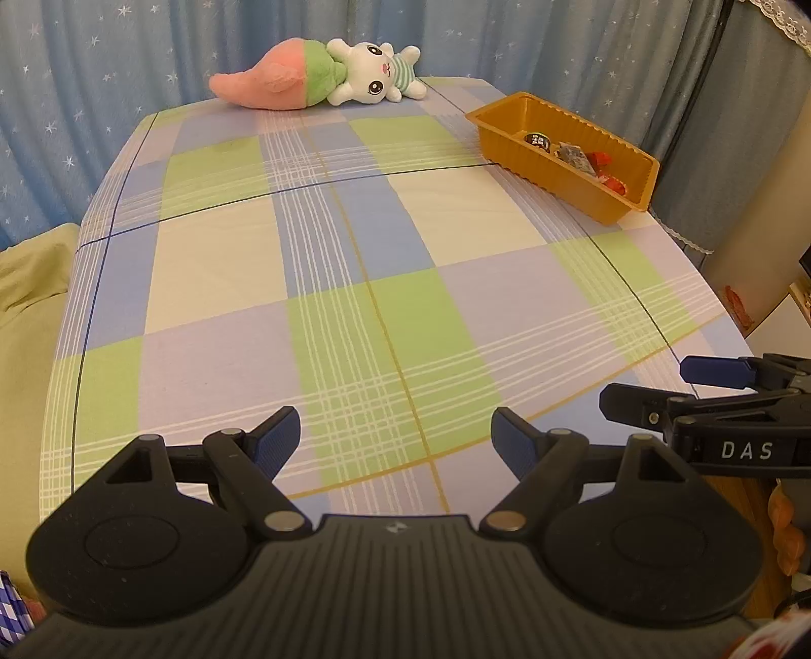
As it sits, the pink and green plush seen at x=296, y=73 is twelve centimetres tall.
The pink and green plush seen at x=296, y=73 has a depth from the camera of forty-nine centimetres.
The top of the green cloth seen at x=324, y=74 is twelve centimetres above the bed.
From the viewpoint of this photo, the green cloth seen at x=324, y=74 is fifty-two centimetres away.
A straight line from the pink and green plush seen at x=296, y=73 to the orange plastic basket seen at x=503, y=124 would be thirty-four centimetres long.
